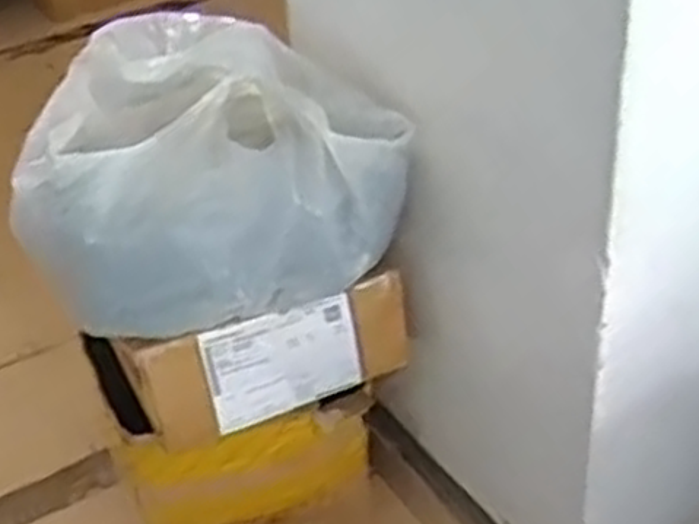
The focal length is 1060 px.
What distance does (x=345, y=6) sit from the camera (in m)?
1.366

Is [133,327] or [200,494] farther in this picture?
[200,494]

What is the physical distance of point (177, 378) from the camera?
133.2 cm

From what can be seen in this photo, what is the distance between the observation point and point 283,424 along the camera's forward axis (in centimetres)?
141.8

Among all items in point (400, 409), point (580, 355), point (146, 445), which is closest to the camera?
point (580, 355)

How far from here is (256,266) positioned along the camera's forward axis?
1.254 metres

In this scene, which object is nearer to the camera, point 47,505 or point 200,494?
point 200,494

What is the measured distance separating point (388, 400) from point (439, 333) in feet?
1.045

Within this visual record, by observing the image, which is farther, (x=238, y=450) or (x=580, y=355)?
(x=238, y=450)

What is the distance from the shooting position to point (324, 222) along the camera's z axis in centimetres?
126.7

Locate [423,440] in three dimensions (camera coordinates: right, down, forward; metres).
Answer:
(0.117, 0.280, 1.676)

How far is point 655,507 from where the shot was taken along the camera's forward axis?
5.446 ft

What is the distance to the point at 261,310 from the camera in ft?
4.235

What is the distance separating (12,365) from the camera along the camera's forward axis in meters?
2.061

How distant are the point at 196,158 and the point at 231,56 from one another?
24.9cm

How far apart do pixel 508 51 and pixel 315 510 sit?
2.588 ft

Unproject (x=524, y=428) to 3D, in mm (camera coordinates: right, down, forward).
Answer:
(220, 210, 1350)

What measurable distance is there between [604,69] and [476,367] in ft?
1.684

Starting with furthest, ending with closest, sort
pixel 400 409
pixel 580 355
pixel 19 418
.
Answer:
pixel 19 418, pixel 400 409, pixel 580 355

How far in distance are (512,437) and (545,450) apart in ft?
0.174

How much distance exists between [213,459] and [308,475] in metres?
0.153

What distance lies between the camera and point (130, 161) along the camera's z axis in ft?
4.118

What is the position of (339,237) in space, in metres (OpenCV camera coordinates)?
(-0.013, -0.030, 1.282)
